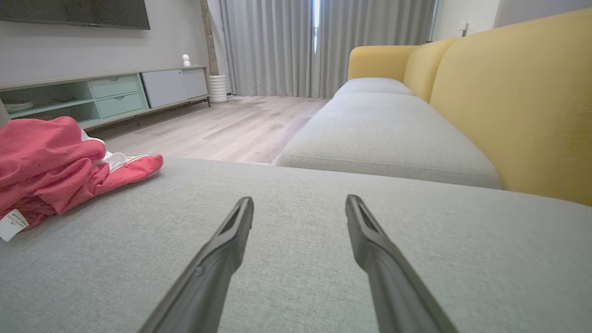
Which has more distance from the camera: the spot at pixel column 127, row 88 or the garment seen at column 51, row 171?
spot at pixel column 127, row 88

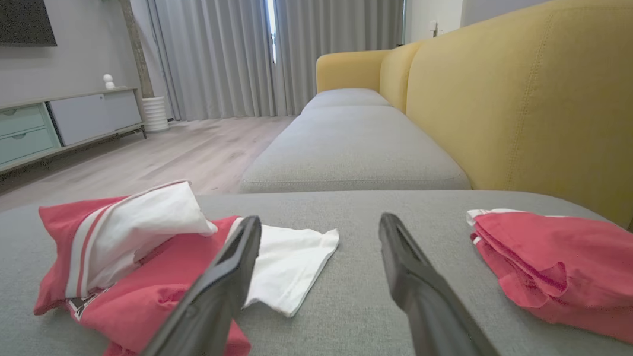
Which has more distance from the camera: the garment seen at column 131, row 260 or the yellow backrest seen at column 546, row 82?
yellow backrest

